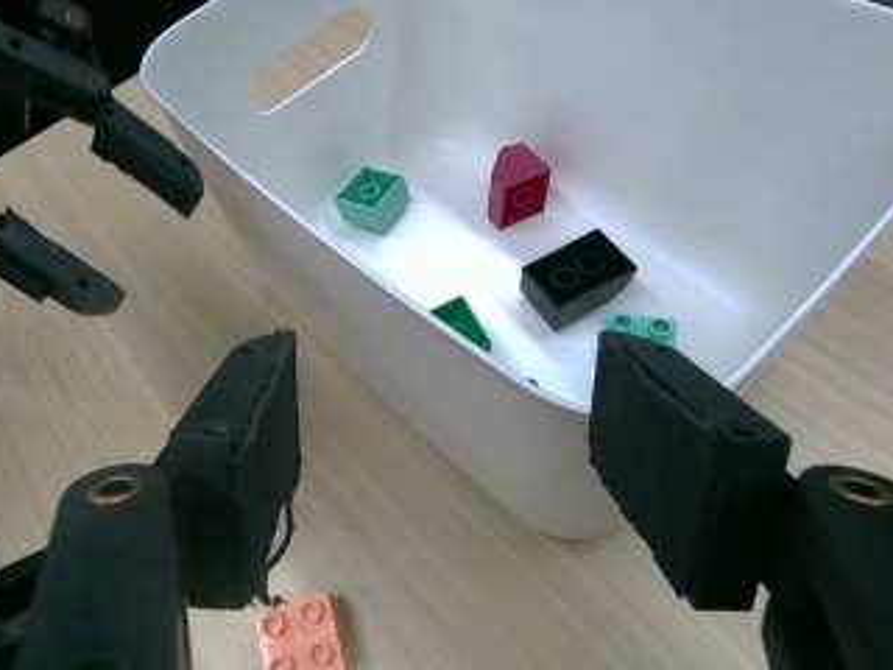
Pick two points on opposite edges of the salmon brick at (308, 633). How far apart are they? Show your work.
Actual span ≈ 3.2 cm
Edge pixels: (261, 641), (338, 628)
Apparent span = √((338 - 261)² + (641 - 628)²) = 78 px
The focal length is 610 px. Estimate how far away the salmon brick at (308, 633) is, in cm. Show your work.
Depth = focal length × actual span / apparent span = 610 × 3.2 / 78 = 25.0 cm
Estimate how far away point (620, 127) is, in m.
0.304
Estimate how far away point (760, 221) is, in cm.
27.0
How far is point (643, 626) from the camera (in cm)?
24.2
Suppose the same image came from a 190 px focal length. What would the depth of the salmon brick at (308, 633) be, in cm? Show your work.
Depth = focal length × actual span / apparent span = 190 × 3.2 / 78 = 7.8 cm
